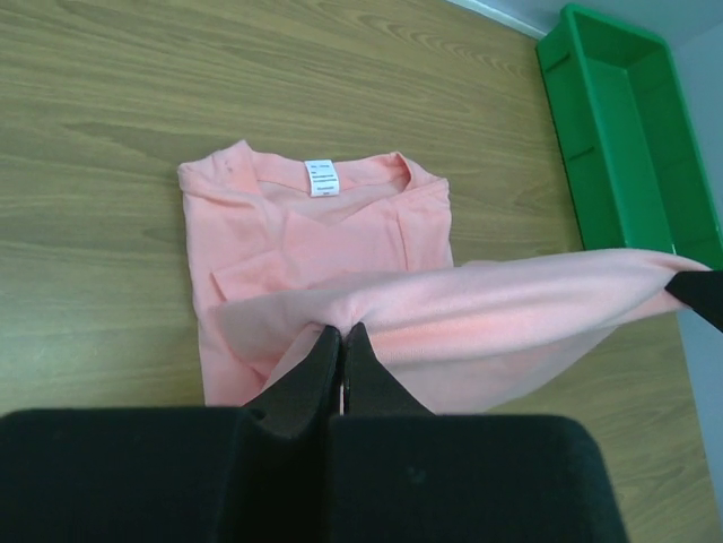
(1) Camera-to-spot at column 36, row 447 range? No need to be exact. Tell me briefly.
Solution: 3 cm or so.
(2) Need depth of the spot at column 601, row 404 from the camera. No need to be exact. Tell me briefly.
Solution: Roughly 51 cm.
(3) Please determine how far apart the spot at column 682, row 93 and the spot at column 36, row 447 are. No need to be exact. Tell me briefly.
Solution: I'd say 84 cm.
